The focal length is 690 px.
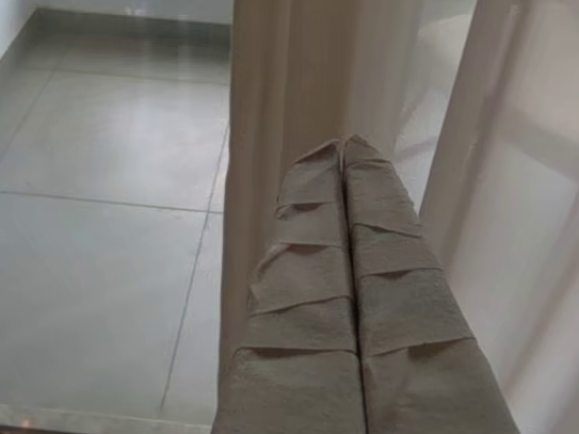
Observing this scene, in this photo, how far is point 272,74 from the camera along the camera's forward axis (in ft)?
1.386

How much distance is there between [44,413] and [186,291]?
15.30 inches

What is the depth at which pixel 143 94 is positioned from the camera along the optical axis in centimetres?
198.5

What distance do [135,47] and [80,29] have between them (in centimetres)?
20.4

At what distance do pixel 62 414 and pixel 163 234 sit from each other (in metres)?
0.493

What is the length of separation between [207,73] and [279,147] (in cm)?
166.2

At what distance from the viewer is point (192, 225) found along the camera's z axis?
1666mm

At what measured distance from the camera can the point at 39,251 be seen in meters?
1.580

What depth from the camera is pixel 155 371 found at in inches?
54.66

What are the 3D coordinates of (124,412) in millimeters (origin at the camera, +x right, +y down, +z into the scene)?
(-310, 372, 1319)

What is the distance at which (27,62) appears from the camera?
6.716ft

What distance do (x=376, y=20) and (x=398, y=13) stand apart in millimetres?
18

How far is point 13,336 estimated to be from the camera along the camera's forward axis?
1.424m

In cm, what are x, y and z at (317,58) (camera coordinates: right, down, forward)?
(1.8, -9.7, 42.2)

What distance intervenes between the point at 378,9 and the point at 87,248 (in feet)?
4.294

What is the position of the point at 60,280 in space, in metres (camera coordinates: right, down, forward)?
(-0.502, 0.143, 1.527)

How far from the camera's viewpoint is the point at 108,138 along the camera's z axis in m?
1.852

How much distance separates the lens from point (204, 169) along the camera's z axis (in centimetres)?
179.7
